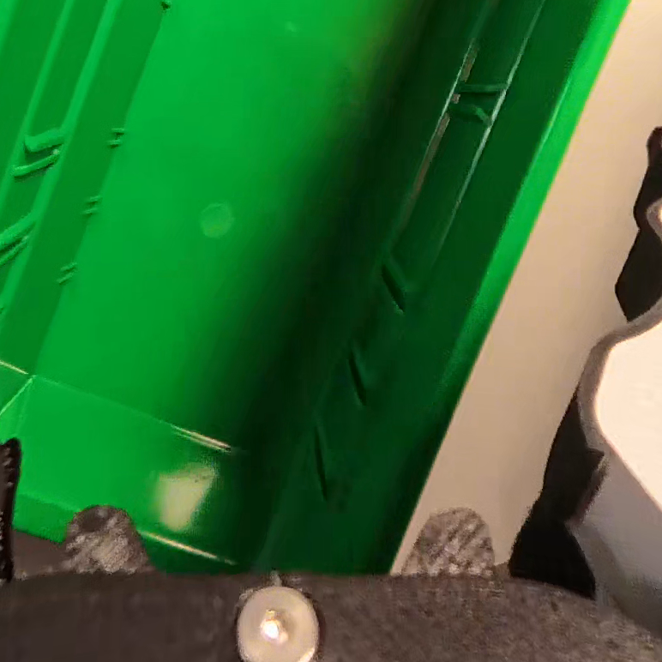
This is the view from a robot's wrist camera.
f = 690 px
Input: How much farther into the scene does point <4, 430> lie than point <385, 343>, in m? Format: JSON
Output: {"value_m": 0.045}
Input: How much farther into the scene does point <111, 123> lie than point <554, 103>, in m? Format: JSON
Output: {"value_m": 0.072}
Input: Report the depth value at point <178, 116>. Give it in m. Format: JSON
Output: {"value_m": 0.205}
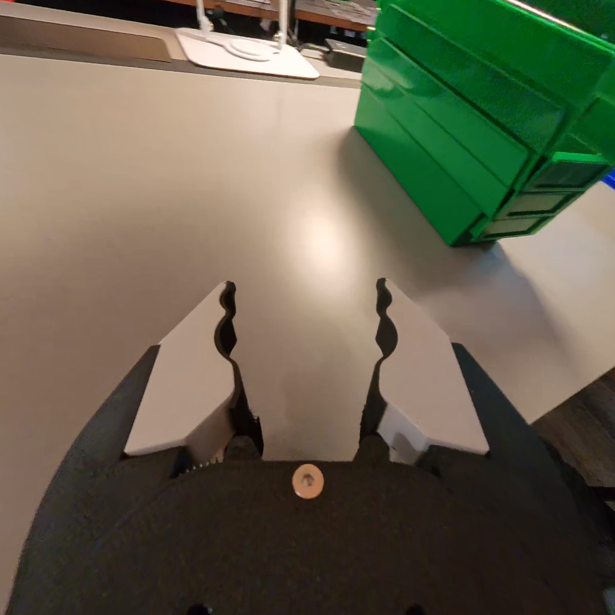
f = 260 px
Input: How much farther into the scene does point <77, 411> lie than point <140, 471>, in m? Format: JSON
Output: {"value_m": 0.081}
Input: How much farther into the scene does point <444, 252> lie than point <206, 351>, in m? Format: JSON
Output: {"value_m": 0.189}
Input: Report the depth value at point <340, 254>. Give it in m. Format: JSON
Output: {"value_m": 0.241}
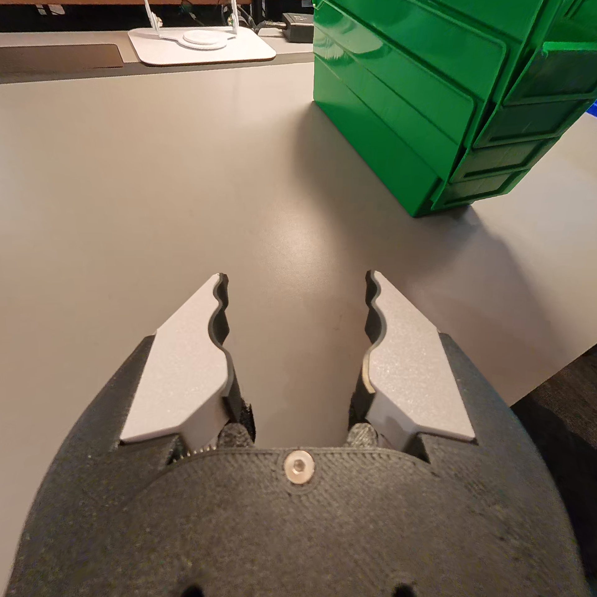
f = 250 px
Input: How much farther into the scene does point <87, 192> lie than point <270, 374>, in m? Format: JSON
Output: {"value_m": 0.070}
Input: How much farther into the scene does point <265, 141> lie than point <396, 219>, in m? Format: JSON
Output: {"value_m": 0.053}
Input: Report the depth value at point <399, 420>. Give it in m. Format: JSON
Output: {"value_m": 0.063}
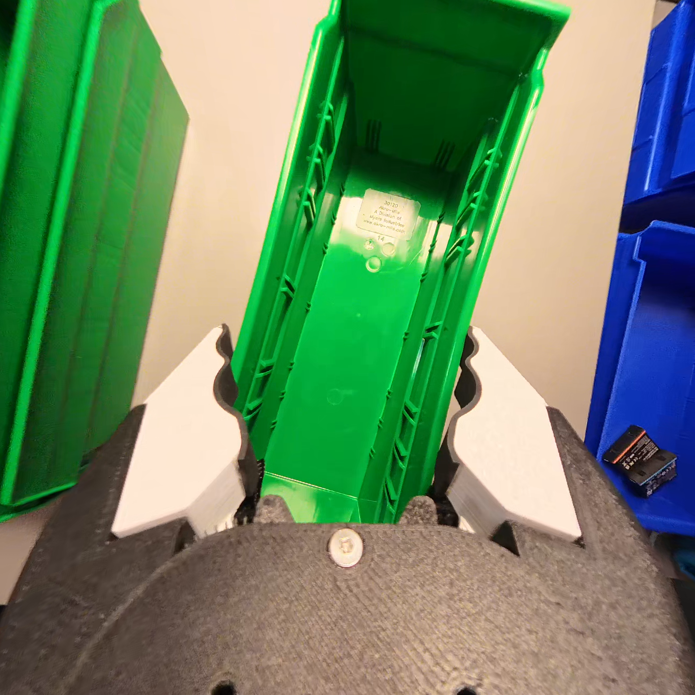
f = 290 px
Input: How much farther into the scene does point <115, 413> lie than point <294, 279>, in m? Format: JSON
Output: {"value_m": 0.056}
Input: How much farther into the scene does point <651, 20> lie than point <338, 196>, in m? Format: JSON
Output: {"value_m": 0.058}
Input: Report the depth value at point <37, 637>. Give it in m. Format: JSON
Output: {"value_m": 0.043}
